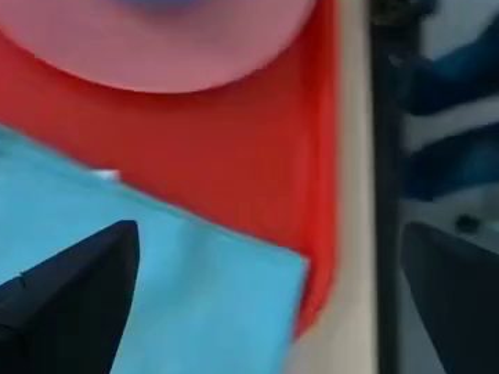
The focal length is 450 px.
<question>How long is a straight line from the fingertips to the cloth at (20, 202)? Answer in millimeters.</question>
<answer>205</answer>
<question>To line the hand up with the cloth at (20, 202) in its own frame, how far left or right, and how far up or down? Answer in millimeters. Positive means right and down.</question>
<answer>-138, 54</answer>
